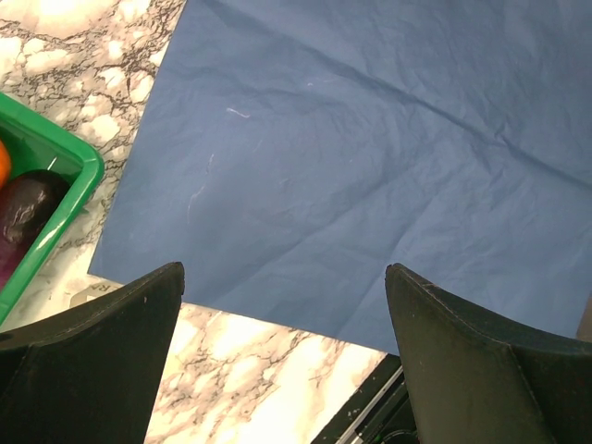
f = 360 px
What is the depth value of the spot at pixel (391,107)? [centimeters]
37.8 centimeters
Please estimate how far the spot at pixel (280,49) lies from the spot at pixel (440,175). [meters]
0.214 meters
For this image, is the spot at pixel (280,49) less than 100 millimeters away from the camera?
No
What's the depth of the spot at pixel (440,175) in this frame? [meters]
0.398 meters
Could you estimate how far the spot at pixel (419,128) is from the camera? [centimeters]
38.8 centimeters
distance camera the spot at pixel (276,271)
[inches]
14.1 inches
